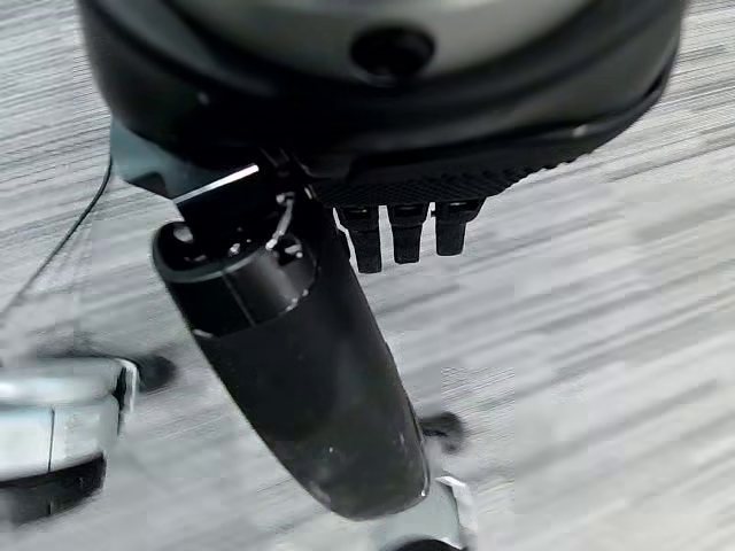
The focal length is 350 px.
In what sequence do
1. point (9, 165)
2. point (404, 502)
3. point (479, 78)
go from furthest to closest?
1. point (9, 165)
2. point (404, 502)
3. point (479, 78)

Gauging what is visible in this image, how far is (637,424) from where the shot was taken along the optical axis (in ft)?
2.157

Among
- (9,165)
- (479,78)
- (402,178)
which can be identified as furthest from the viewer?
(9,165)

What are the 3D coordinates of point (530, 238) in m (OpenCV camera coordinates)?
(0.294, -0.087, 0.618)

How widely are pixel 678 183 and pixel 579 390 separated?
17.27 inches

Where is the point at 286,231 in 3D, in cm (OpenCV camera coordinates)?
(-1.5, -1.0, 6.4)

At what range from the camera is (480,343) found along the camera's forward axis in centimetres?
61.4

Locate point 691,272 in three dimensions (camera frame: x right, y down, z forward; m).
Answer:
(0.633, -0.028, 0.664)

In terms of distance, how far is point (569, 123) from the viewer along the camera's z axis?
0.049 meters

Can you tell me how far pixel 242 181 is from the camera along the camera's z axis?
0.060m

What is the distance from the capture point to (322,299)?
6.9 centimetres

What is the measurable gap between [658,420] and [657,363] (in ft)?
0.367

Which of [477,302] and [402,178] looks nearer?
[402,178]

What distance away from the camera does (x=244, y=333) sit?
6.2cm

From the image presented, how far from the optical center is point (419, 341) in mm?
603

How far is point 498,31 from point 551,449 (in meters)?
0.753

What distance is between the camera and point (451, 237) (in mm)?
145

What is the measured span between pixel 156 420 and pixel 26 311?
258mm

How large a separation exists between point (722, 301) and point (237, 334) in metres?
0.953

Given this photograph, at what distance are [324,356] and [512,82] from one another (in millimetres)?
54

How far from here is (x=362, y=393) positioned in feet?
0.252

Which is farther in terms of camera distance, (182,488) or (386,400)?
(182,488)

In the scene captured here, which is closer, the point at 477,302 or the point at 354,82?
the point at 354,82
